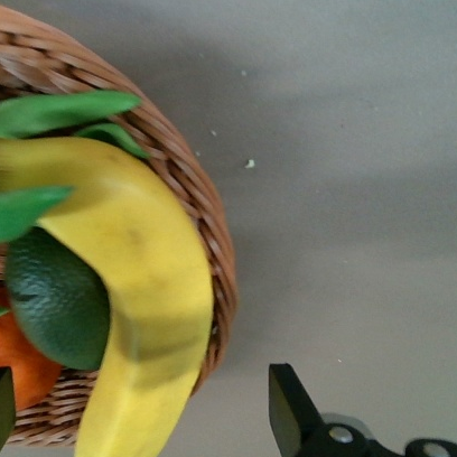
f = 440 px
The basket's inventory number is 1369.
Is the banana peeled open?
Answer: No, it isn't.
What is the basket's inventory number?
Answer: The basket's inventory number is 1369.
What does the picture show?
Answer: A wicker basket holding a yellow banana, a dark green fruit, something orange and green leaves sits on a plain grey surface, with part of a black gripper at the lower edge.
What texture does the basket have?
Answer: Woven
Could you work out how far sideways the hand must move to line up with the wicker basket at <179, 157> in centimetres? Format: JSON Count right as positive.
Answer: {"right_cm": 1.4}
